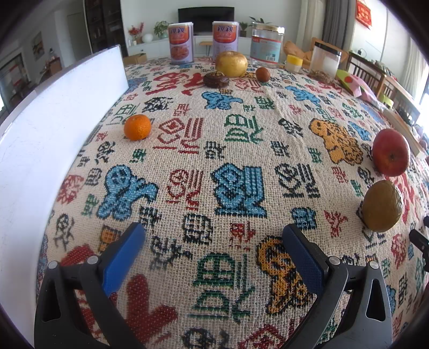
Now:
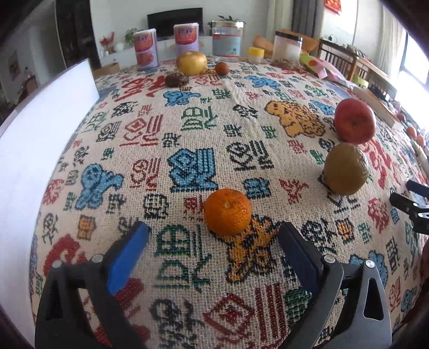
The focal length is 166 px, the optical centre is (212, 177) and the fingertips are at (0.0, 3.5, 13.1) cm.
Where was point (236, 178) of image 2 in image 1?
[284, 205]
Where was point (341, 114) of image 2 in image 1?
[381, 145]
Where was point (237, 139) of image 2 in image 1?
[285, 160]
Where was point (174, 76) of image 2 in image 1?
[214, 76]
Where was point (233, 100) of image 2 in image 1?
[277, 112]
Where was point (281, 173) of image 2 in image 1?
[326, 204]
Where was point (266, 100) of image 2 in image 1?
[310, 117]
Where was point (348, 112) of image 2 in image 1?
[388, 144]
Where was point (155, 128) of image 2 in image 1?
[195, 133]
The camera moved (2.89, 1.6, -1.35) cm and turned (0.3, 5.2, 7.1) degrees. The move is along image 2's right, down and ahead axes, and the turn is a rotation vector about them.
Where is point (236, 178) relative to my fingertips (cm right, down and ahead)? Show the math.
In image 1: (284, 205)
Lens distortion: too large to triangulate
Estimated depth ≈ 14.2 cm
Right of the camera = (x - centre x) * depth / focal length = (236 - 212) * 14.2 / 166 = 2.1 cm
Down from the camera = (y - centre y) * depth / focal length = (178 - 177) * 14.2 / 166 = 0.1 cm
From the fingertips = (right, down, depth) - fingertips = (2.1, 0.1, 14.2) - (0.0, 3.5, 13.1) = (2.1, -3.4, 1.1) cm
Between the fingers? no
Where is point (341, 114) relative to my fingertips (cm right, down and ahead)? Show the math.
In image 1: (381, 145)
Lens distortion: too large to triangulate
Estimated depth ≈ 15.8 cm
Right of the camera ≈ 17.1 cm
Down from the camera ≈ -8.3 cm
From the fingertips = (right, down, depth) - fingertips = (17.1, -8.3, 15.8) - (0.0, 3.5, 13.1) = (17.1, -11.8, 2.7) cm
Between the fingers? no
